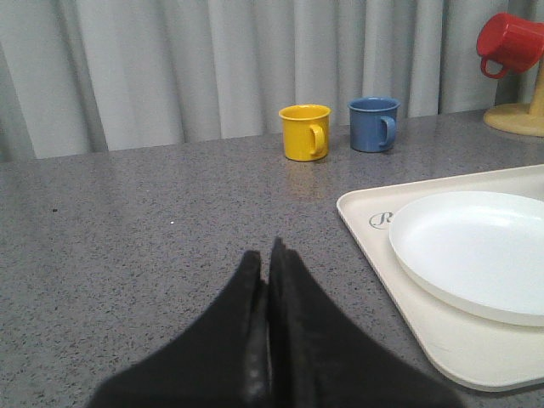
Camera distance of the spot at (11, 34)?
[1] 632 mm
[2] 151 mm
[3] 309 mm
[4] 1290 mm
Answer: [1] 632 mm
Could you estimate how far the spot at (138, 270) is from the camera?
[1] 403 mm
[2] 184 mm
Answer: [1] 403 mm
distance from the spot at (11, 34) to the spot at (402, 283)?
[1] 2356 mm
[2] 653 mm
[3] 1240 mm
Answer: [2] 653 mm
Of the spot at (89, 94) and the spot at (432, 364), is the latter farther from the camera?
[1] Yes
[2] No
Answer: [2] No
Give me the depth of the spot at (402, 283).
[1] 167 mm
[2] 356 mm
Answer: [2] 356 mm
